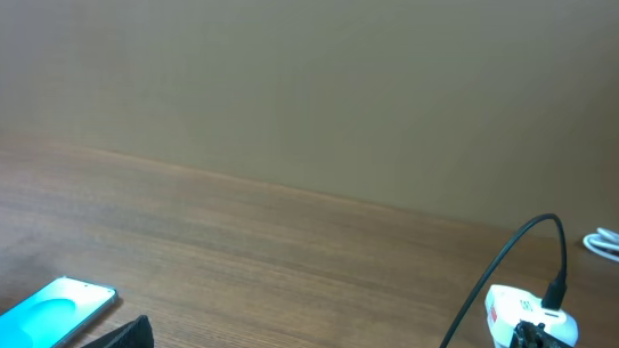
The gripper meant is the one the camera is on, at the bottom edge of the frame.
Approach-axis distance from fingertips to the phone near x=27, y=341, please. Reply in plain English.
Answer: Still 0.145 meters.
Would a 0.1 meters advance of the TCP along its approach vector fall short of the socket near x=513, y=306?
Answer: yes
sideways move needed to align with the socket near x=513, y=306? Reply in plain English.
Answer: For the socket near x=513, y=306: 0.160 meters to the right.
Please tell me how far I should go up or down in the tool frame to center on the phone near x=27, y=341. Reply in plain English.
Answer: 0.148 meters down in the wrist view.
hmm, the phone near x=27, y=341... left of my hand or right? Reply in plain English.
Answer: Should be left.
